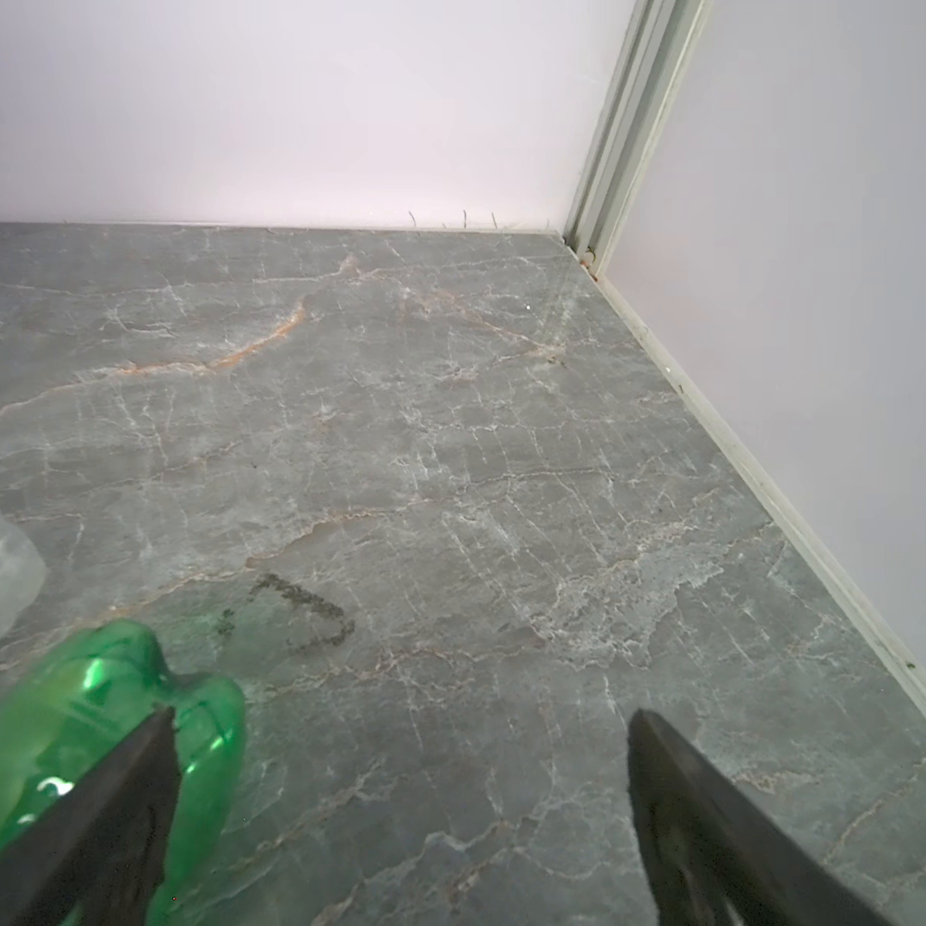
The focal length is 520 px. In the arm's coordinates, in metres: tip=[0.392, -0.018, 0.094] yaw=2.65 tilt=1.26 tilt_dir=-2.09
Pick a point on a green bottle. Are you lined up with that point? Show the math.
Green bottle: pixel (102, 683)
Going straight down, the gripper lands at: (374, 843)
Error right in the image ≈ -0.066 m
Error up in the image ≈ 0.019 m
Image right, in the arm's axes = (cos(yaw), sin(yaw)) = (cos(2.65), sin(2.65)) = (-0.882, 0.472)
Image up, in the arm's axes = (-sin(yaw), cos(yaw)) = (-0.472, -0.882)
Move = error right × image right + error up × image up = -0.066 × (-0.882, 0.472) + 0.019 × (-0.472, -0.882) = (0.049, -0.048) m
New position = tip + move = (0.392, -0.018) + (0.049, -0.048) = (0.441, -0.066) m
Distance to move = √(0.049² + (-0.048)²) = 0.069 m
Lined up (within 0.02 m)? 0.069 ≥ 0.02, so no
